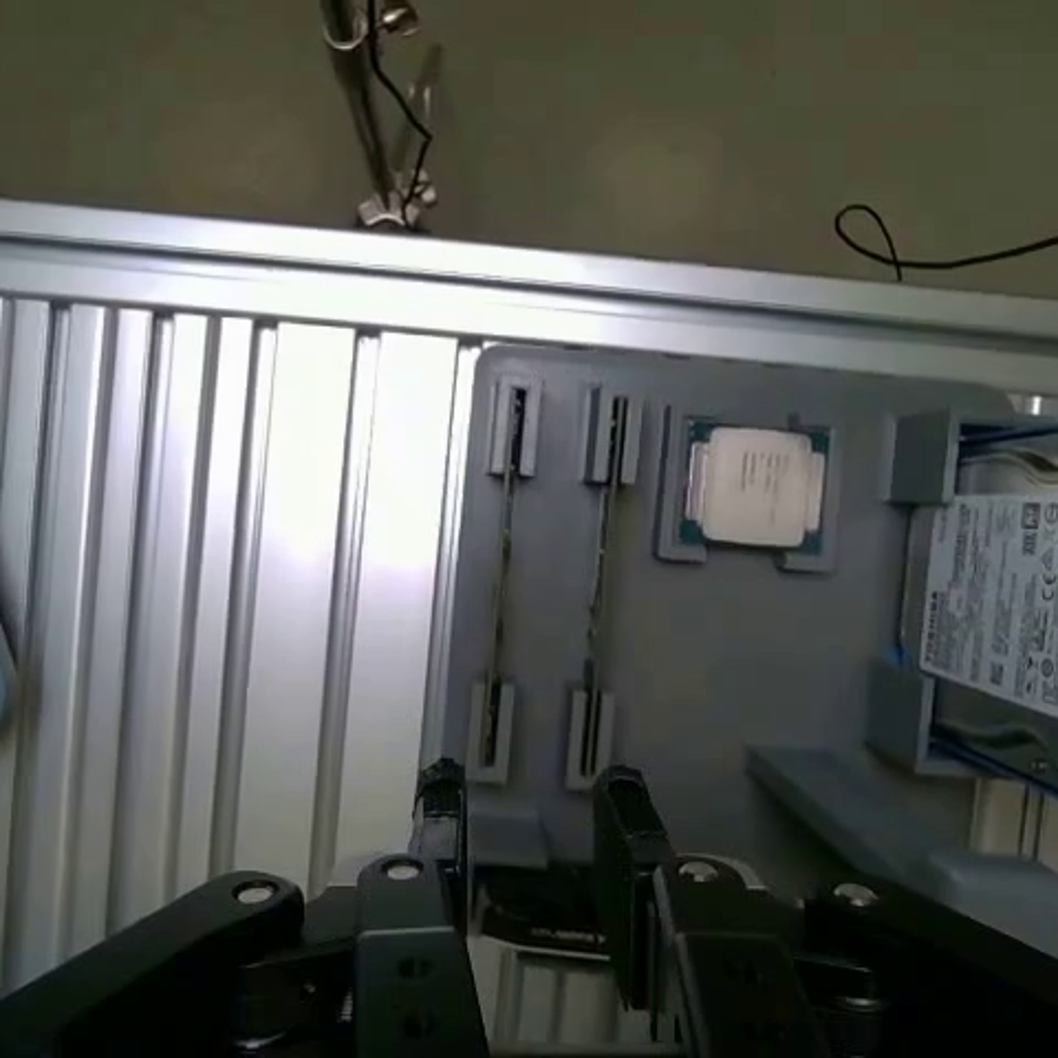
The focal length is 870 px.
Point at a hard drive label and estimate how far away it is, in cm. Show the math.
Position in the image: (1003, 552)
Edge pixels: (991, 693), (1012, 494)
Size in pixels = sqrt((1012 - 991)^2 + (693 - 494)^2) = 200 px
True size: about 6.2 cm
Depth = focal length * true size / size in pixels = 870 * 6.2 / 200 = 27.0 cm
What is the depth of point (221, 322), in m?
0.33
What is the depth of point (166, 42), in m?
1.17
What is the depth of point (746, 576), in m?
0.33
